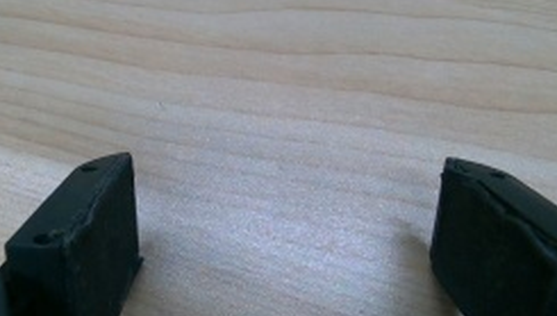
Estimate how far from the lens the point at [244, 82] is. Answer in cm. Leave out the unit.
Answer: 13
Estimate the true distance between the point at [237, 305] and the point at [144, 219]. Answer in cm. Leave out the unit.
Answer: 3
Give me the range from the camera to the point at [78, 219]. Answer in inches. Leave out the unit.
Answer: 3
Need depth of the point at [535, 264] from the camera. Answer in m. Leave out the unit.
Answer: 0.07
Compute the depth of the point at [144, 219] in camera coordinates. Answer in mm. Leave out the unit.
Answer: 109
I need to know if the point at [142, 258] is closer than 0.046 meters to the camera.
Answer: no
